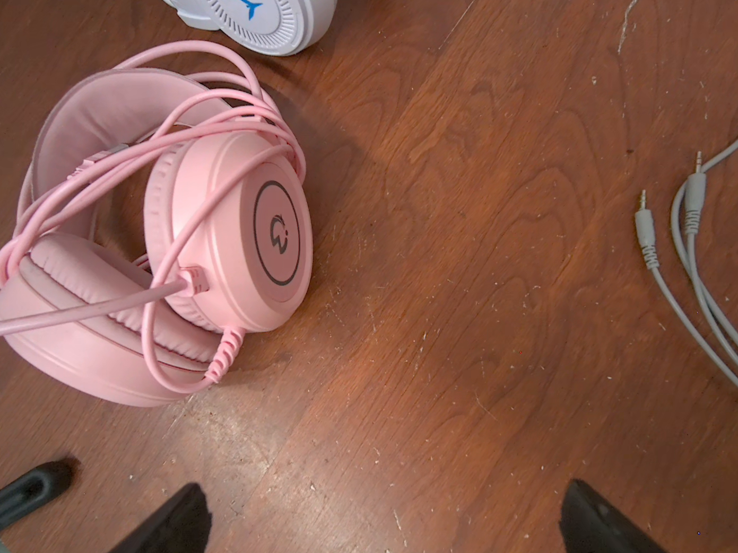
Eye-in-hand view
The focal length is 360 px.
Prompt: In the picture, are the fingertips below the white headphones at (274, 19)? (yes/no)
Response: Yes.

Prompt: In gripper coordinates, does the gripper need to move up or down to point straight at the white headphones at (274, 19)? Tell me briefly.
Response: Move the gripper up.

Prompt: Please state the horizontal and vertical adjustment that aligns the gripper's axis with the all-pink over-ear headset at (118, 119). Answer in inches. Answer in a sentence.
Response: The gripper should go 7.2 in to the left and 3.1 in up.

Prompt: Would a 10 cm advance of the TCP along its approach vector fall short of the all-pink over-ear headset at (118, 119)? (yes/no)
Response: Yes.

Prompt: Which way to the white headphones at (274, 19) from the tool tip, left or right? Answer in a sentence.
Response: The white headphones at (274, 19) is positioned to the gripper's left.

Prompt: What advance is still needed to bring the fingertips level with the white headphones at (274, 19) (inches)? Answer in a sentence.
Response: The forward offset of the white headphones at (274, 19) from the gripper's fingertips along the gripper's axis is 8.3 in.

